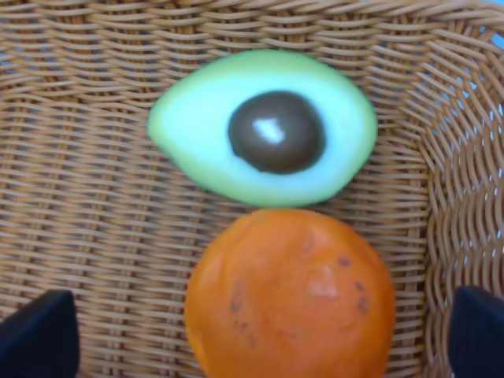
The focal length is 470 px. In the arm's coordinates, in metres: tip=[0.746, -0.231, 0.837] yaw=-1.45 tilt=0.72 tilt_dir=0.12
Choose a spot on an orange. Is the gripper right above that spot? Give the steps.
Orange: at (291, 295)
Where the gripper would land: (266, 323)
Gap right in the image ~ 0.009 m
Gap up in the image ~ 0.008 m
Image right, in the arm's axes = (cos(yaw), sin(yaw)) = (cos(-1.45), sin(-1.45)) = (0.121, -0.993)
Image up, in the arm's axes = (-sin(yaw), cos(yaw)) = (0.993, 0.121)
Move = gap right * image right + gap up * image up = 0.009 * (0.121, -0.993) + 0.008 * (0.993, 0.121) = (0.009, -0.008) m
Goal = tip + move = (0.746, -0.231) + (0.009, -0.008) = (0.755, -0.239) m
Length of the move = sqrt(0.009**2 + (-0.008)**2) = 0.012 m
Lined up (within 0.02 m)? 0.012 < 0.02, so yes
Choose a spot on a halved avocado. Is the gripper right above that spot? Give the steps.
Halved avocado: at (264, 127)
Where the gripper would land: (266, 323)
Gap right in the image ~ 0.000 m
Gap up in the image ~ 0.070 m
Image right, in the arm's axes = (cos(yaw), sin(yaw)) = (cos(-1.45), sin(-1.45)) = (0.121, -0.993)
Image up, in the arm's axes = (-sin(yaw), cos(yaw)) = (0.993, 0.121)
Move = gap right * image right + gap up * image up = 0.000 * (0.121, -0.993) + 0.070 * (0.993, 0.121) = (0.070, 0.008) m
Goal = tip + move = (0.746, -0.231) + (0.070, 0.008) = (0.816, -0.223) m
Length of the move = sqrt(0.070**2 + 0.008**2) = 0.070 m
Lined up (within 0.02 m)? 0.070 >= 0.02, so no
